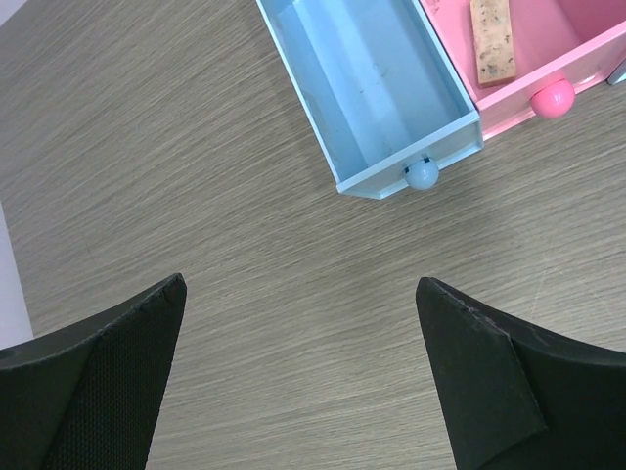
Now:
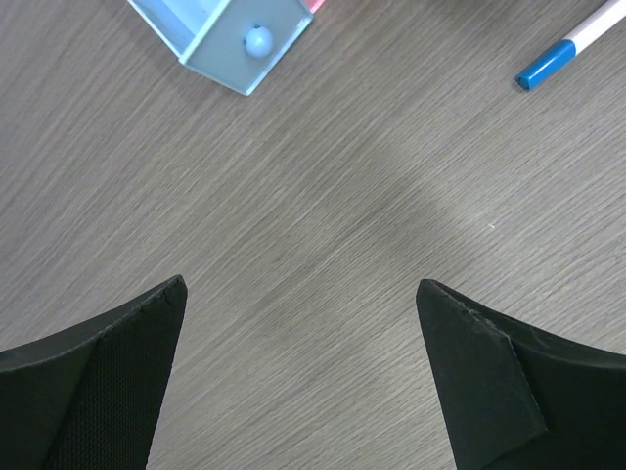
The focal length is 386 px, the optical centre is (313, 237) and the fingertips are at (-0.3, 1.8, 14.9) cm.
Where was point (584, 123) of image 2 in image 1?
out of view
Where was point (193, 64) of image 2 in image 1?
[349, 191]
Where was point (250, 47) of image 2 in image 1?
[412, 179]
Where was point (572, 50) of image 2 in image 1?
out of view
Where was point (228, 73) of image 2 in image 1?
[374, 189]
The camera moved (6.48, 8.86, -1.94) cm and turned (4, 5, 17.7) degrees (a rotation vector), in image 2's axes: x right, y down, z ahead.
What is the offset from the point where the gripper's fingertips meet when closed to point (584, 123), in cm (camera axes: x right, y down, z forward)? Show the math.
In image 1: out of view, so can't triangulate
Depth ≈ 22.6 cm
Right of the camera ≈ 16.1 cm
Down from the camera ≈ -6.8 cm
From the fingertips = (right, down, depth) − fingertips = (16.1, -6.8, 22.6) − (-0.3, 1.8, 14.9) = (16.4, -8.6, 7.7) cm
If I closed now, would that point be between the fingertips? no
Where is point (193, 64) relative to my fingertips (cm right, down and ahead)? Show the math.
In image 1: (349, 191)
Lens distortion: small
Without the rotation = (349, 191) rotated by (-4, -5, -17.7) degrees = (304, 214)
Parallax in y = 214 − 64 = 150 px
Pixels from centre = 214 − 237 = -23 px
Depth = (focal length × move down − pixels from centre × move ahead) / parallax = (386 × 8.86 − (-23) × (-1.94)) / 150 = (3419.96 − 44.62) / 150 = 3375.34 / 150 = 22.5 cm
Right of the camera ≈ -7.1 cm
Down from the camera ≈ -10.2 cm
From the fingertips = (right, down, depth) − fingertips = (-7.1, -10.2, 22.5) − (-0.3, 1.8, 14.9) = (-6.8, -12.0, 7.6) cm
If I closed now, would that point be between the fingertips? no
